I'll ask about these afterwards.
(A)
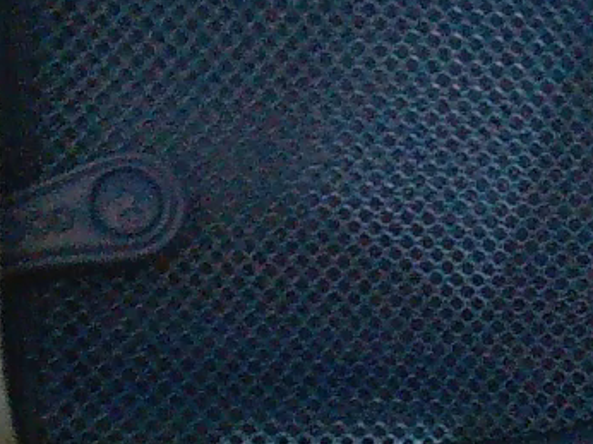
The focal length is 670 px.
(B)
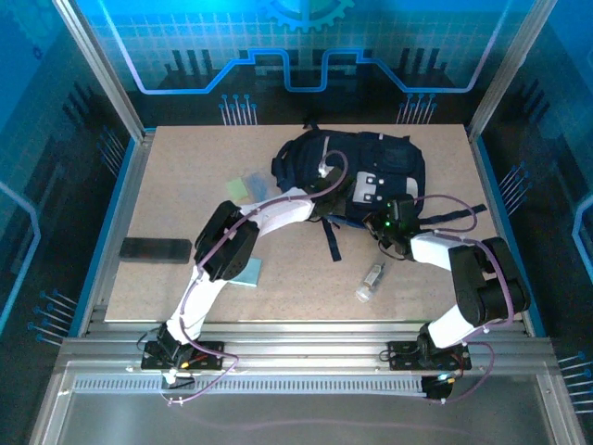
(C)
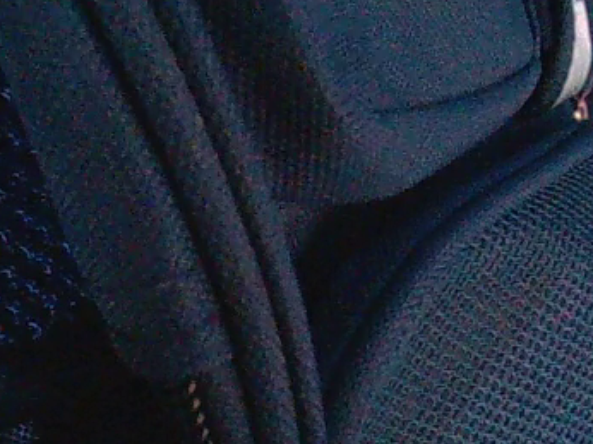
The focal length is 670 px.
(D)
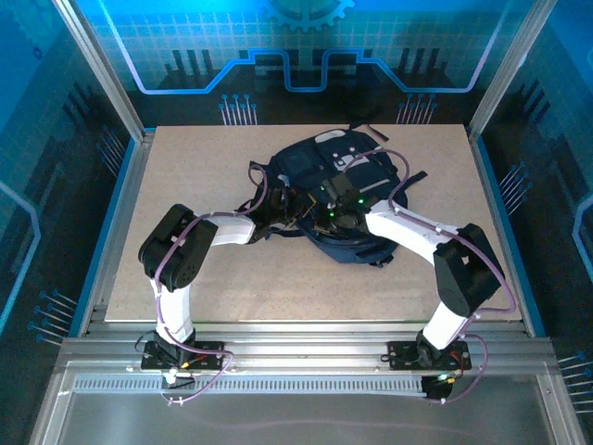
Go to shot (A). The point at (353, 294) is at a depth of 8 centimeters.
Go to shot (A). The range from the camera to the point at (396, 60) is 9 centimeters.
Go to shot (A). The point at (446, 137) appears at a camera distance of 9 centimeters.
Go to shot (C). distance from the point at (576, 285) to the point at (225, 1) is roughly 9 centimeters
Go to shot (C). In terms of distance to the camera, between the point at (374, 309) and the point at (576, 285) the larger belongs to the point at (576, 285).
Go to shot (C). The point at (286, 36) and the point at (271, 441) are 4 centimeters apart.
